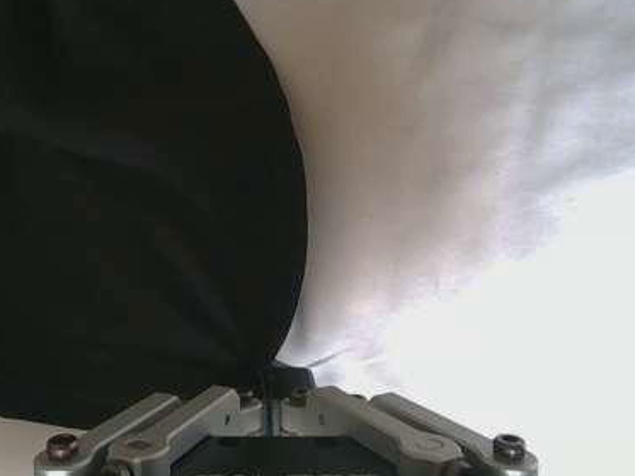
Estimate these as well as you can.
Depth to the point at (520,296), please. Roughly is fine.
approx. 19 cm
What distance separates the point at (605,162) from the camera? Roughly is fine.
approx. 19 cm
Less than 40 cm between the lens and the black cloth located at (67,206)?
yes
